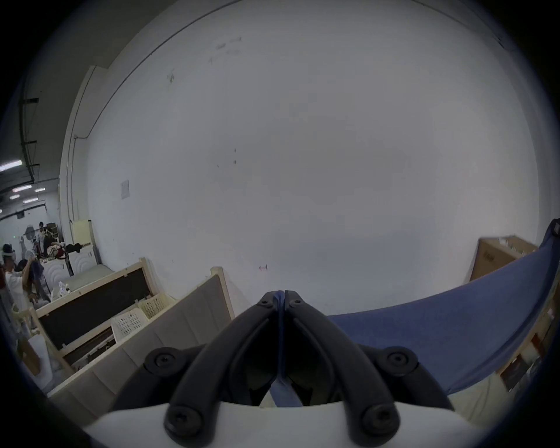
the point at (229,137) camera range:
71 cm
viewer distance to the point at (149,323):
40 cm
distant one of the point at (195,278), the point at (225,125):
the point at (195,278)
